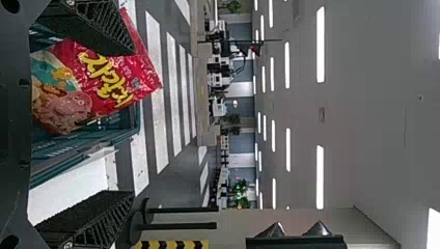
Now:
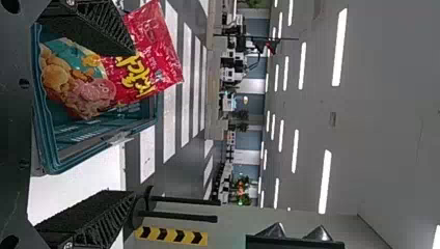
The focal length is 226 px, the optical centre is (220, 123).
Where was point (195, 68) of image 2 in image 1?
[182, 77]
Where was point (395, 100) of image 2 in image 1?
[378, 90]
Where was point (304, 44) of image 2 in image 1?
[287, 43]
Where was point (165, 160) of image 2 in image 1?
[159, 171]
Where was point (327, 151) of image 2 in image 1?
[319, 147]
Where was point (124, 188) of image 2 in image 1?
hidden
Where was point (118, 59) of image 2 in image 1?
[91, 70]
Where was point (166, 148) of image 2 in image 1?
[159, 159]
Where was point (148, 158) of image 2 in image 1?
[141, 170]
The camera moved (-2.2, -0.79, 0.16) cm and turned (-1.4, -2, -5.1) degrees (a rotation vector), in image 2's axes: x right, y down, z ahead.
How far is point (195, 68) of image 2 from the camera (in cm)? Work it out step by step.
Match in image 1: (182, 77)
Lens distortion: small
Corrected for the turn = (182, 77) rotated by (1.4, 2, 5.1) degrees = (194, 69)
Shift in x = 194 - 195 = -1 px, too small to triangulate
Estimated depth ≈ 504.0 cm
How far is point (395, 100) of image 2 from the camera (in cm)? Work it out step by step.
Match in image 1: (378, 90)
Lens distortion: small
Corrected for the turn = (378, 90) rotated by (1.4, 2, 5.1) degrees = (393, 98)
Shift in x = 393 - 395 = -2 px, too small to triangulate
Estimated depth ≈ 237.5 cm
